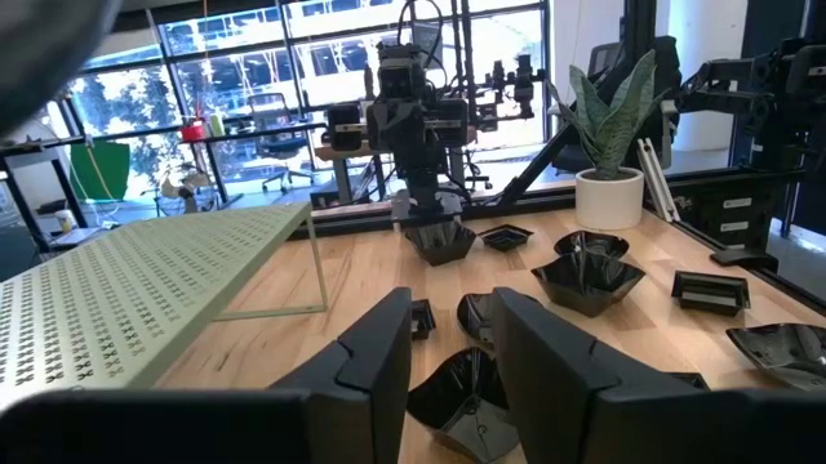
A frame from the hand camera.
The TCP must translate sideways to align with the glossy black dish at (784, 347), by 11 inches right.
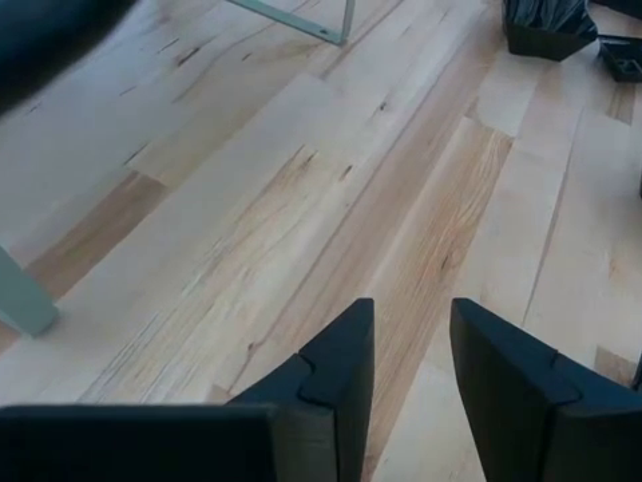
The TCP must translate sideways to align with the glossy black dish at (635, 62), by 10 inches right.
